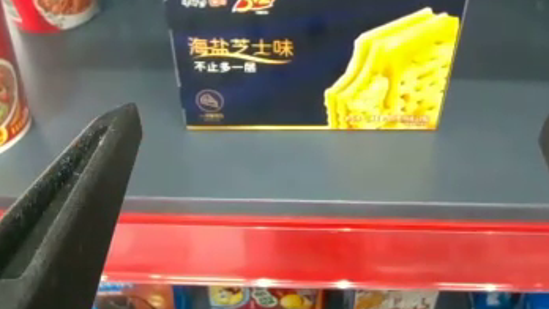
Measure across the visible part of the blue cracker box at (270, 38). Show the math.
Real size ≈ 15.6 cm
Edges: (170, 37), (456, 40)
Size in the image = √((456 − 170)² + (40 − 37)²) = 286 px
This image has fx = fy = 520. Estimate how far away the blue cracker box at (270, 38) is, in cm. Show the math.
Distance = focal length × real size ÷ size in the image = 520 × 15.6 ÷ 286 = 28.4 cm
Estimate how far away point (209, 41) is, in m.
0.285
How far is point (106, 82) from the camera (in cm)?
36.1
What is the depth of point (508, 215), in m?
0.270
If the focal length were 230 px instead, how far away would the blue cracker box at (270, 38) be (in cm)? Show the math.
Distance = focal length × real size ÷ size in the image = 230 × 15.6 ÷ 286 = 12.5 cm
